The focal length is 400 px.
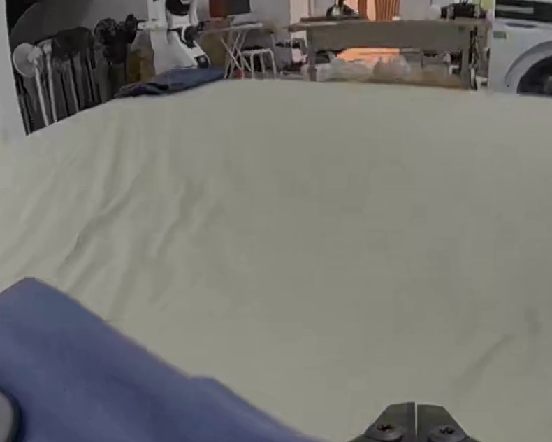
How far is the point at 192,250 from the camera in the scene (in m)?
0.362

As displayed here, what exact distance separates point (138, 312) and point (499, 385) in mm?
257

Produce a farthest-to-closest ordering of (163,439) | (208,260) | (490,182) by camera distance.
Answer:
(490,182)
(208,260)
(163,439)

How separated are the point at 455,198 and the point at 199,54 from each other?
3982 mm

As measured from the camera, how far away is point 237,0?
5.310 metres

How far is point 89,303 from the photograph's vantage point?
31.6 cm

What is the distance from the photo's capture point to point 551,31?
1053 mm

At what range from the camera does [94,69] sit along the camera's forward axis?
460.5 cm

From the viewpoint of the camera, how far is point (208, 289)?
310mm

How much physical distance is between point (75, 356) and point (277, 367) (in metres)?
0.149

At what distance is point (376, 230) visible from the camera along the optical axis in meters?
0.341

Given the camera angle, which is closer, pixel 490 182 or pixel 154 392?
pixel 154 392

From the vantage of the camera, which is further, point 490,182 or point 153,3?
point 153,3

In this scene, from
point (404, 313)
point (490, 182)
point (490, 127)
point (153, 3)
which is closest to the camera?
point (404, 313)

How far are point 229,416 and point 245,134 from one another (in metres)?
0.511

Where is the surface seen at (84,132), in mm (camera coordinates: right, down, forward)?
(-439, -189, 837)

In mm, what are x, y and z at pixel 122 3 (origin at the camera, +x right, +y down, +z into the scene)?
(-2237, -2764, 4696)

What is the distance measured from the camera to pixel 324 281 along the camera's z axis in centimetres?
29.3

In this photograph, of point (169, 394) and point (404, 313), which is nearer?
point (169, 394)

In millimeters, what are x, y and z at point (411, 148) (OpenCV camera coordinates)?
(178, -99, 505)

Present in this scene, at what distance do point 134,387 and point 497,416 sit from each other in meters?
0.212

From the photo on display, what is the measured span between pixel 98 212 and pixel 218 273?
221 millimetres

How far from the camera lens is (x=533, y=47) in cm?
112.1
